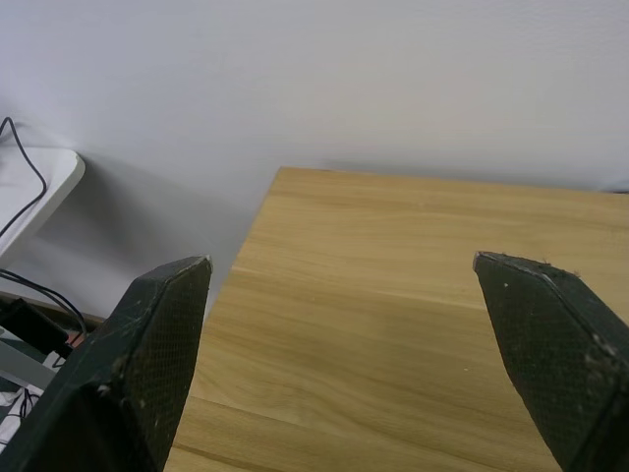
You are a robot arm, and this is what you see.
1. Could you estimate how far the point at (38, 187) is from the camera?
Around 47.4 cm.
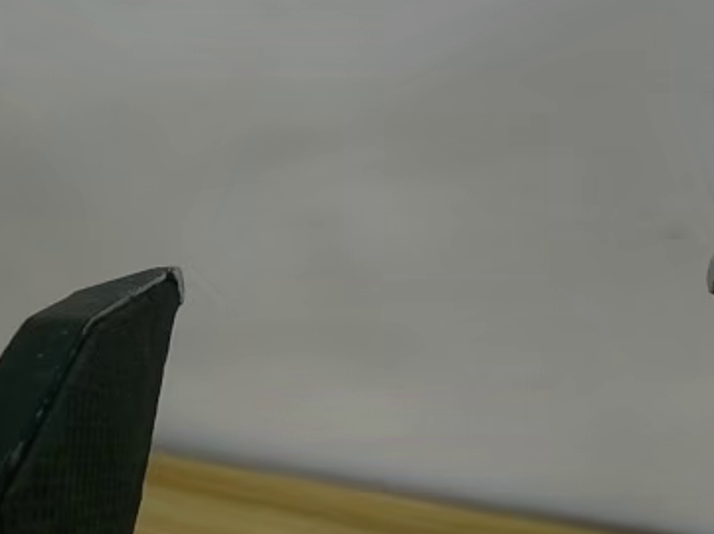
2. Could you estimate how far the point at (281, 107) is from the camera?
Around 17.9 cm.
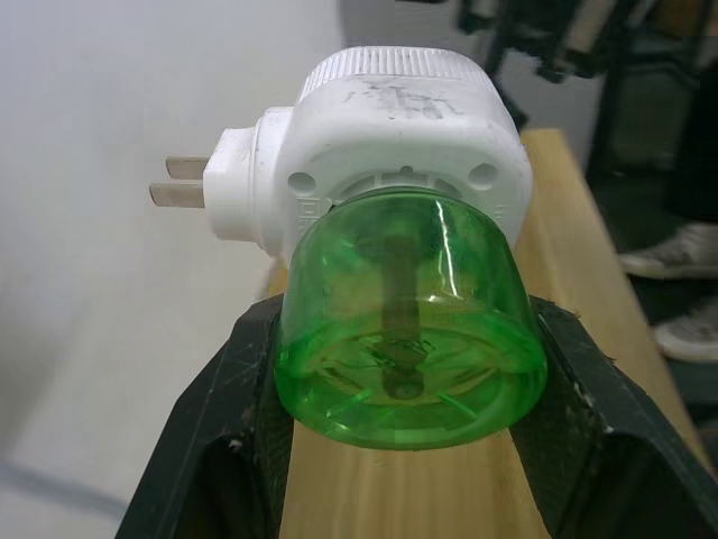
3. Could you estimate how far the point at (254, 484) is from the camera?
Around 6.2 cm.
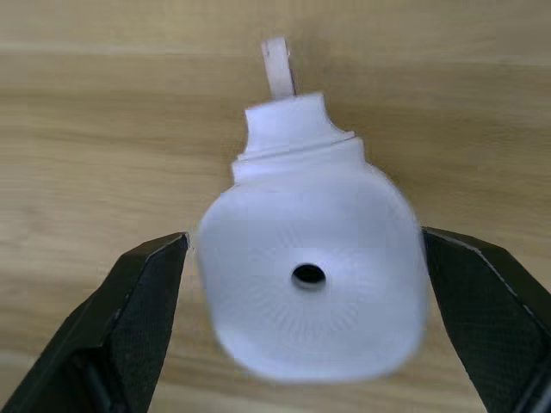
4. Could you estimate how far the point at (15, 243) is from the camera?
Around 14.7 cm.
